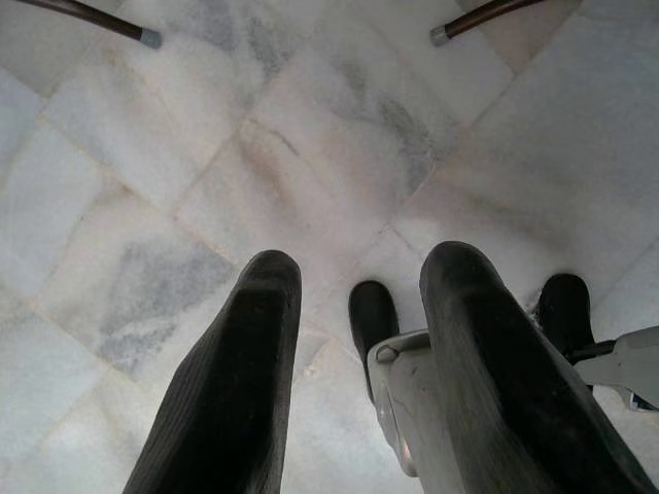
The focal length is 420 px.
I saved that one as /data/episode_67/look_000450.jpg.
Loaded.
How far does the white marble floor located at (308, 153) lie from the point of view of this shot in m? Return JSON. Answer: {"result_m": 0.663}
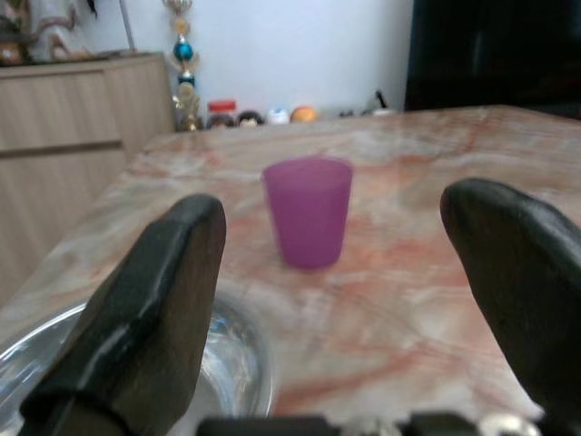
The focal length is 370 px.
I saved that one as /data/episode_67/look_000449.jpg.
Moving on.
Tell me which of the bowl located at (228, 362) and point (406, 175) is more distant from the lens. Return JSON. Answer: {"result": "point (406, 175)"}
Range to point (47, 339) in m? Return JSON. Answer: {"result_m": 0.219}
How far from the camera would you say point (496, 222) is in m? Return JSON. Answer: {"result_m": 0.079}
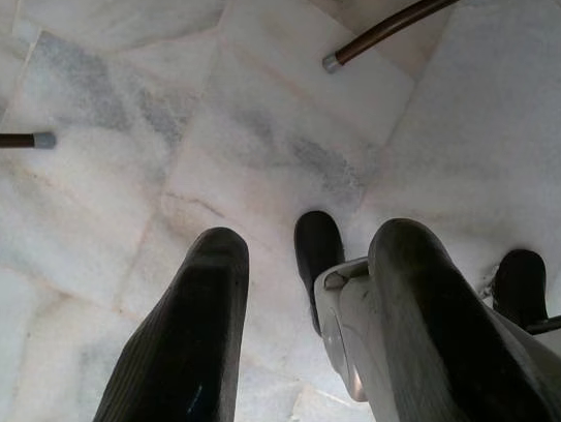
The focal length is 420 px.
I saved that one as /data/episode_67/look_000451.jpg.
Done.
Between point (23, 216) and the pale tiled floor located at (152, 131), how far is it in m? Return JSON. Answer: {"result_m": 0.246}
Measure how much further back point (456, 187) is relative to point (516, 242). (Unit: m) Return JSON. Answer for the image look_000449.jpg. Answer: {"result_m": 0.024}
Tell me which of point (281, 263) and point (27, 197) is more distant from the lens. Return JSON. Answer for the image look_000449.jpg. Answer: {"result": "point (27, 197)"}
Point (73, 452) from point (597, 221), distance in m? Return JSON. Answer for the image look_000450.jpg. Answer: {"result_m": 0.907}
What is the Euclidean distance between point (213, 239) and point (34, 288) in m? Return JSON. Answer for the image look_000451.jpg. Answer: {"result_m": 0.696}
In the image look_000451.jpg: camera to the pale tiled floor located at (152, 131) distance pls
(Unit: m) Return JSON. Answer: {"result_m": 0.658}
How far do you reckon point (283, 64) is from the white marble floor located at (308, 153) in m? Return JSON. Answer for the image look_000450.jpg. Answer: {"result_m": 0.148}
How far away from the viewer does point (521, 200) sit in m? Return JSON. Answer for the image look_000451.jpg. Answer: {"result_m": 0.648}
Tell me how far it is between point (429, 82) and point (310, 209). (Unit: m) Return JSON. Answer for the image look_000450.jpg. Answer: {"result_m": 0.270}
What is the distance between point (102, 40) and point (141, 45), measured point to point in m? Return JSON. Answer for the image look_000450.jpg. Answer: {"result_m": 0.065}
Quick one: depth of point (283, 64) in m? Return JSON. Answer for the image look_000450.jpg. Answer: {"result_m": 0.666}
